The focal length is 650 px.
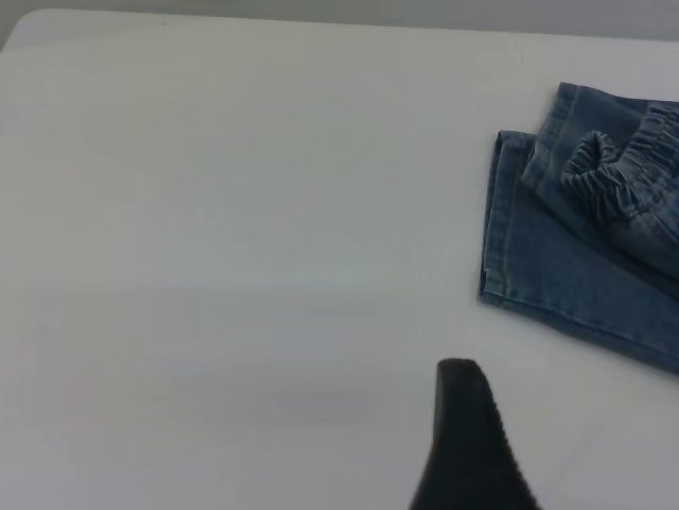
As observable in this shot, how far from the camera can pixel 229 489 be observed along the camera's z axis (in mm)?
402

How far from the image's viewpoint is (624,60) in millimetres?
710

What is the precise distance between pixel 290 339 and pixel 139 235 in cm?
15.8

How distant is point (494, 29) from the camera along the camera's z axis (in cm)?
78.5

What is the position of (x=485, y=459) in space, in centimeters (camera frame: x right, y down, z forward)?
(1.9, 2.7, 9.0)

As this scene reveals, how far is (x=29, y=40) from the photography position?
0.668 meters

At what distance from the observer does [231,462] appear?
412 millimetres

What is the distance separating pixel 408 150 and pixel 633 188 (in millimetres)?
197

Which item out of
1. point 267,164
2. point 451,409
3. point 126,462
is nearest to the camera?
point 451,409

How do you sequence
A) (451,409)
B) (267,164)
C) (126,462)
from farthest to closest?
(267,164), (126,462), (451,409)

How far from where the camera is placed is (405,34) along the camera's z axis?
2.350 ft

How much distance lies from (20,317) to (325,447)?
24.1 centimetres

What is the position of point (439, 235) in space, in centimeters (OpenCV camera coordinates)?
(7.7, -2.2, 53.6)

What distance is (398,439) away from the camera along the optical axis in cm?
42.5

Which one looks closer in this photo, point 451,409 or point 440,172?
point 451,409

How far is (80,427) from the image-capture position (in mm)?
424

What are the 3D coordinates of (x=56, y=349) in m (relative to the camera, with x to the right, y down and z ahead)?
(-0.203, 0.061, 0.459)

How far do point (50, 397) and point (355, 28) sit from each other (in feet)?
1.622

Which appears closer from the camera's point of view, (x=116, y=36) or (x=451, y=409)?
(x=451, y=409)

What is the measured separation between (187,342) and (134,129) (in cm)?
23.9

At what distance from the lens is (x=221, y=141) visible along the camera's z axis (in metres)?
0.597

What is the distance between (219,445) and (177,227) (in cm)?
19.3

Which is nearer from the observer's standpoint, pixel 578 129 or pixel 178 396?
pixel 178 396
